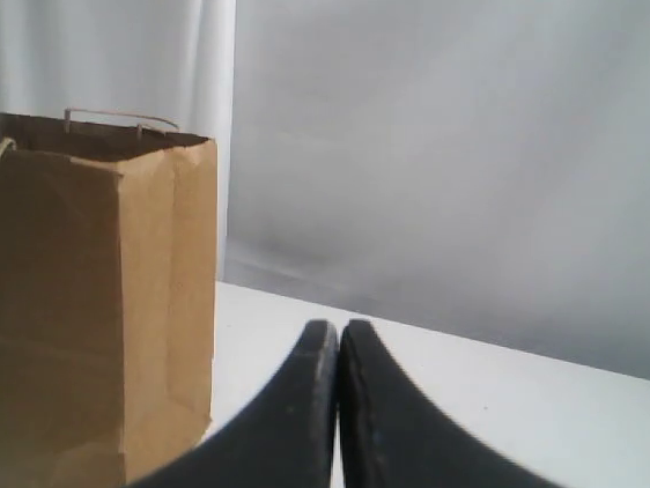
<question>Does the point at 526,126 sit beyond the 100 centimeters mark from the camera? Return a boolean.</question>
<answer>False</answer>
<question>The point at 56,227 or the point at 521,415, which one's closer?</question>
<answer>The point at 56,227 is closer.</answer>
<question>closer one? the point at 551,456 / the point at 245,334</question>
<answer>It's the point at 551,456.</answer>
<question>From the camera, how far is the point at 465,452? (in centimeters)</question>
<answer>Roughly 6.9 centimeters.</answer>
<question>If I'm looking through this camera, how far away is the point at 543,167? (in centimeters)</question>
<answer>75.9 centimeters, roughly.</answer>
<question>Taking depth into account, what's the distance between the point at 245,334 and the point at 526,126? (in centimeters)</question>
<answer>About 45.5 centimeters apart.</answer>
